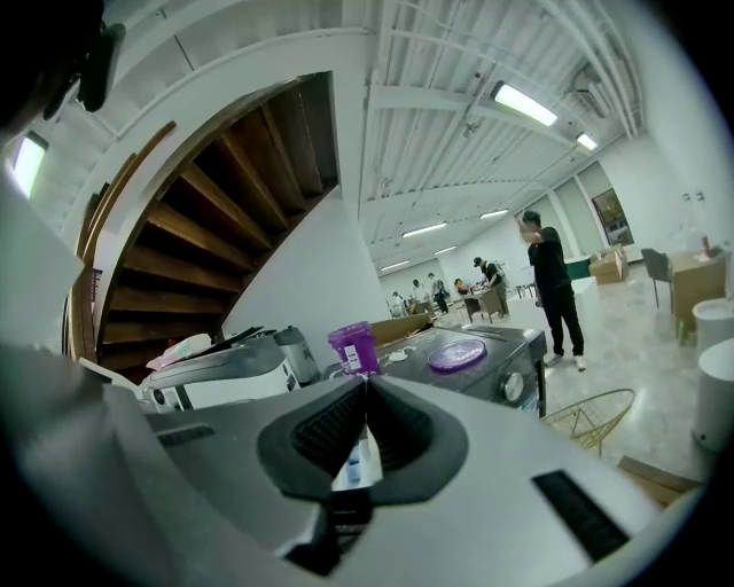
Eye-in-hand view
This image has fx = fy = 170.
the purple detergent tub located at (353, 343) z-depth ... 0.56 m.
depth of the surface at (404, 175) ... 2.14 m.
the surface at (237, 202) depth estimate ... 1.03 m.
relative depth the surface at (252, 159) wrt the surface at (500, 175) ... -1.62 m.
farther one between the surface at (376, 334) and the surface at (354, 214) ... The surface at (354, 214).
